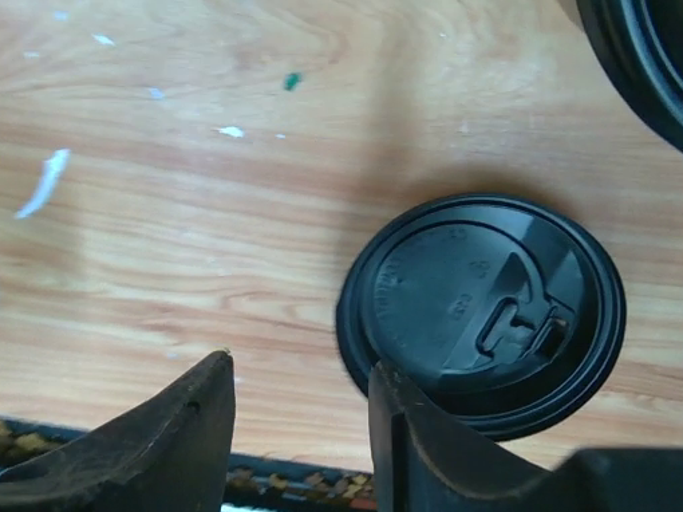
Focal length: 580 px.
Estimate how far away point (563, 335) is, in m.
0.20
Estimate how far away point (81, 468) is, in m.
0.08
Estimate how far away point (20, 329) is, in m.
0.23
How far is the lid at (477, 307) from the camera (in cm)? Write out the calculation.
Physical size ≈ 9.4 cm
Edges: (356, 264), (615, 357)
Size in the image = √((615 - 356)² + (357 - 264)²) = 275 px
Depth = focal length · physical size / size in the image = 580 · 9.4 / 275 = 19.8 cm
